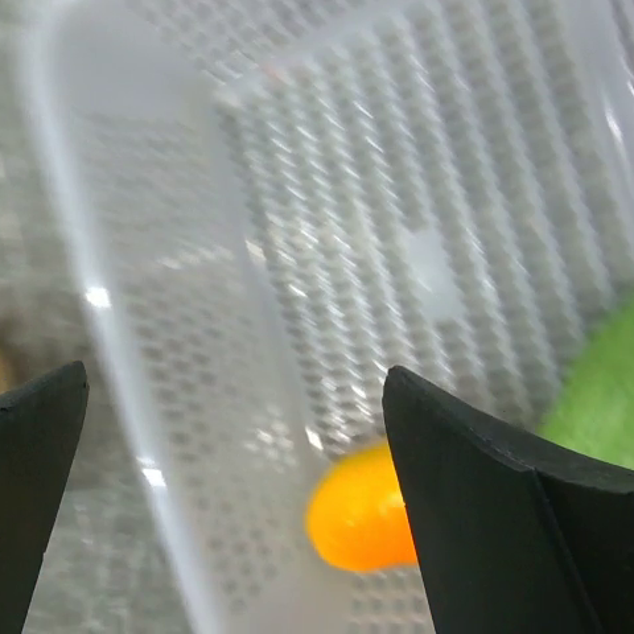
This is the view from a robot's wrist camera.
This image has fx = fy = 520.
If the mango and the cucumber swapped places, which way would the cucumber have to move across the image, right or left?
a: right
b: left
b

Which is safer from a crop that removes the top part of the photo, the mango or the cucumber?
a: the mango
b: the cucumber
a

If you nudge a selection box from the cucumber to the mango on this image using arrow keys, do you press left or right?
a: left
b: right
a

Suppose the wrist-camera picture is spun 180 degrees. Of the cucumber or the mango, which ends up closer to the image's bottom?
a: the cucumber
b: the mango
a

